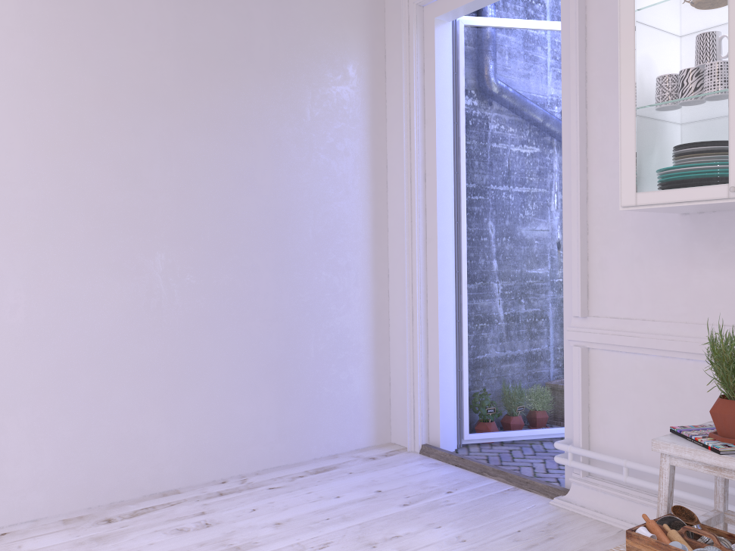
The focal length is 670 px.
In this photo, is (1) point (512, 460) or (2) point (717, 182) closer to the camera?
(2) point (717, 182)

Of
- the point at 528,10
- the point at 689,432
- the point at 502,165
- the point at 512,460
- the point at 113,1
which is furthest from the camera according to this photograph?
the point at 528,10

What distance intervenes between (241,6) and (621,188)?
214cm

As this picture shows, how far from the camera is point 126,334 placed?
3058 millimetres

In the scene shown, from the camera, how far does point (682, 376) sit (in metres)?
2.51

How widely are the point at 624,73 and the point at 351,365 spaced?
2176mm

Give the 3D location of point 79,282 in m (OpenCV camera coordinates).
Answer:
(-1.26, 0.03, 2.94)

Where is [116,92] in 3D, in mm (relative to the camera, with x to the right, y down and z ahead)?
(-1126, -822, 3022)

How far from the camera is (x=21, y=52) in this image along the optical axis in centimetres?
279

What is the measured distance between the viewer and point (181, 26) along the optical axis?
3.19 metres

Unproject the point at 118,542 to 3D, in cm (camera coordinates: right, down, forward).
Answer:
(-97, 103, 261)

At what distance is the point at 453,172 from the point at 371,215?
52cm

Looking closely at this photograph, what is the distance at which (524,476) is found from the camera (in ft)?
10.4

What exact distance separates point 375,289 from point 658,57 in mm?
2108

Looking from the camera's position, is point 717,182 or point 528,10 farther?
point 528,10

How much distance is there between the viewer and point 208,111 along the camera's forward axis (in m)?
3.28

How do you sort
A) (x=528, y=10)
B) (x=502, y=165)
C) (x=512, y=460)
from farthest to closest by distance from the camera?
(x=528, y=10), (x=502, y=165), (x=512, y=460)

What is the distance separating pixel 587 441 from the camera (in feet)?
9.34

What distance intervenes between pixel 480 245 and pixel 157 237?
176 cm

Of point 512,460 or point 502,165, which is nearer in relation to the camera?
point 512,460

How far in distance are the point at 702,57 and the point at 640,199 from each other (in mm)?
463

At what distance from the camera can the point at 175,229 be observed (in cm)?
319

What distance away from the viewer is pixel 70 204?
9.55 ft
